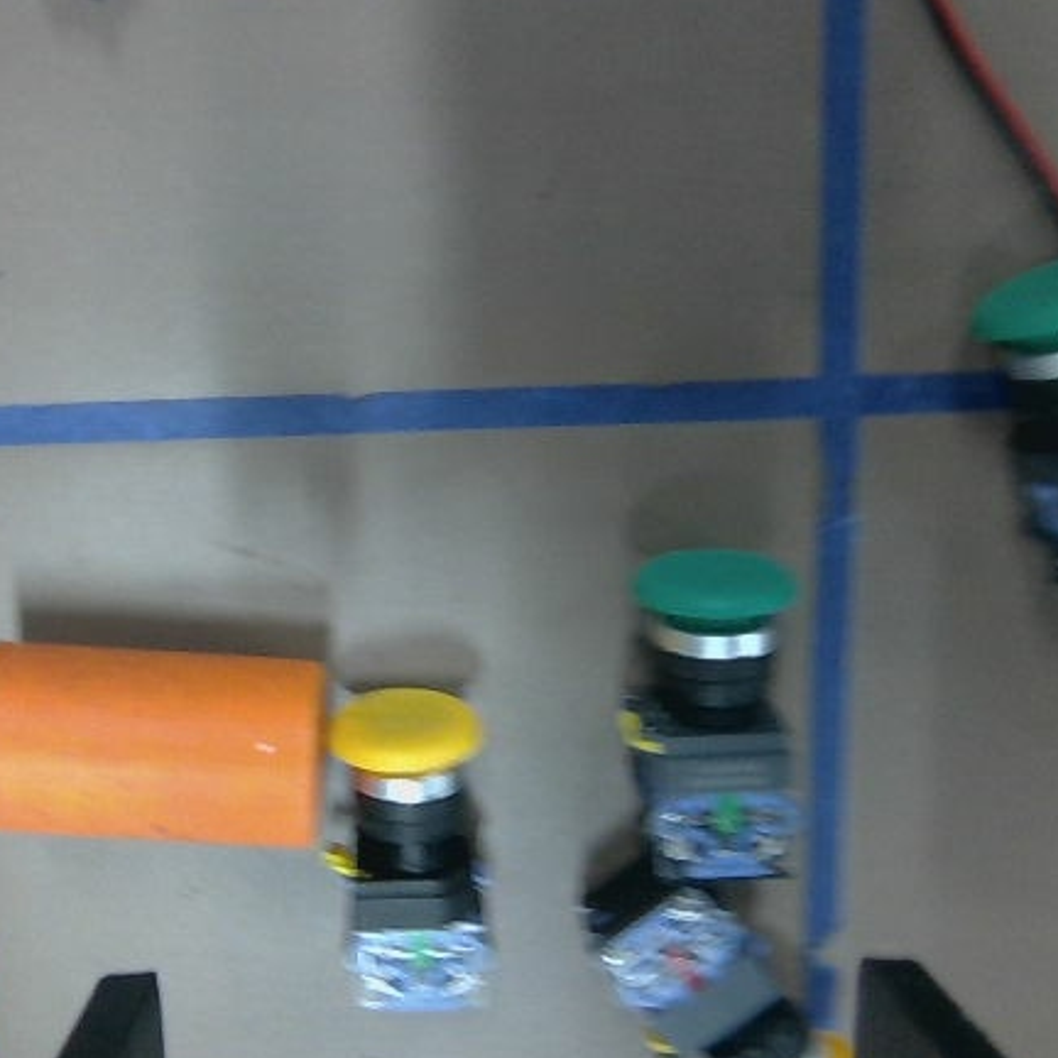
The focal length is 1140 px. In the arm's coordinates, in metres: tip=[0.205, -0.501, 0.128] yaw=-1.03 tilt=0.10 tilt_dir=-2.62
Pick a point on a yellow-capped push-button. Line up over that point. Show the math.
Yellow-capped push-button: at (400, 728)
Where the gripper would land: (464, 711)
Offset right in the image ~ -0.015 m
Offset up in the image ~ -0.002 m
Image right, in the arm's axes = (cos(yaw), sin(yaw)) = (cos(-1.03), sin(-1.03)) = (0.515, -0.857)
Image up, in the arm's axes = (-sin(yaw), cos(yaw)) = (0.857, 0.515)
Move = offset right * image right + offset up * image up = -0.015 * (0.515, -0.857) + (-0.002) * (0.857, 0.515) = (-0.009, 0.012) m
Goal = tip + move = (0.205, -0.501) + (-0.009, 0.012) = (0.196, -0.489) m
Distance to move = sqrt((-0.009)**2 + 0.012**2) = 0.015 m
Already lined up (within 0.02 m)? 0.015 < 0.02, so yes
